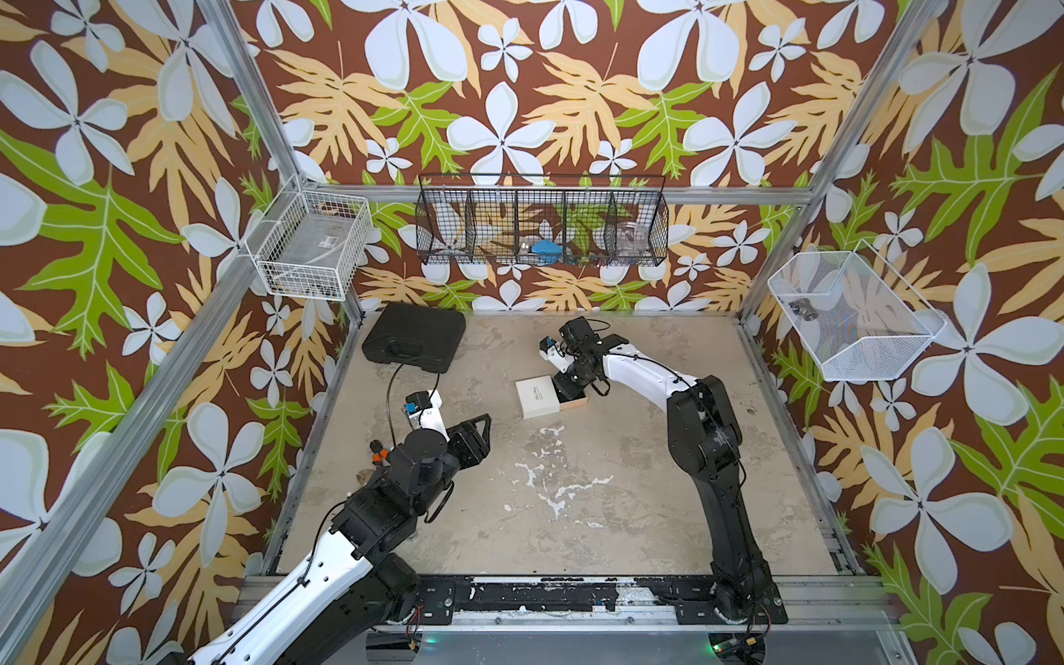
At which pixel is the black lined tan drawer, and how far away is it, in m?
(579, 398), 1.008 m
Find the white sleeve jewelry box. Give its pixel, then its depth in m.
(537, 395), 1.007 m
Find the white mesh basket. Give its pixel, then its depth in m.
(856, 318), 0.834 m
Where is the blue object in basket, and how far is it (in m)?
(547, 251), 0.956 m
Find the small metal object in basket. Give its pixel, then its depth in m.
(803, 307), 0.869 m
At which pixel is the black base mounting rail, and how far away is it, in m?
(692, 600), 0.757 m
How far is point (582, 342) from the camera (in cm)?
83.5
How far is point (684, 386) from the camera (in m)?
0.61
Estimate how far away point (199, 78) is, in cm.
67.3
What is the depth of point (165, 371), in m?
0.59
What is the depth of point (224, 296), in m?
0.69
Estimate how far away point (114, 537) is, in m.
0.53
